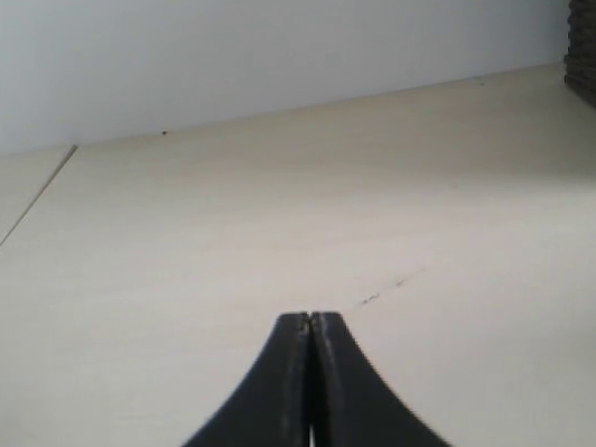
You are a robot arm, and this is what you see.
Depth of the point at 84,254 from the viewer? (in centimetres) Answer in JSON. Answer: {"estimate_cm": 48.7}
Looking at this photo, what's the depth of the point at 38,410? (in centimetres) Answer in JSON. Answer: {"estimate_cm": 35.0}
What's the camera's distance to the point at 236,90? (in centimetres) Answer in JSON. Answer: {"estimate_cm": 65.9}
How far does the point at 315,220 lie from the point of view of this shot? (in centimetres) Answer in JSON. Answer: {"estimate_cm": 46.4}
